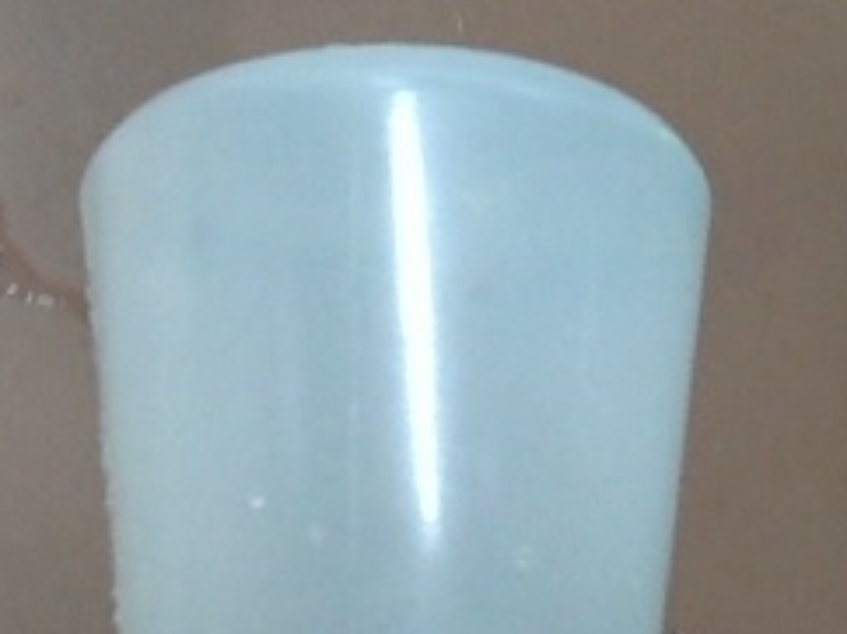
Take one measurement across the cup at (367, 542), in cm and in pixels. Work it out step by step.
Real size ≈ 5.4 cm
Edges: (117, 542), (670, 542)
Size in the image = 670 - 117 = 553 px
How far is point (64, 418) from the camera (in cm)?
34.9
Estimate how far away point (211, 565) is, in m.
0.123
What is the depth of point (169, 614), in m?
0.125
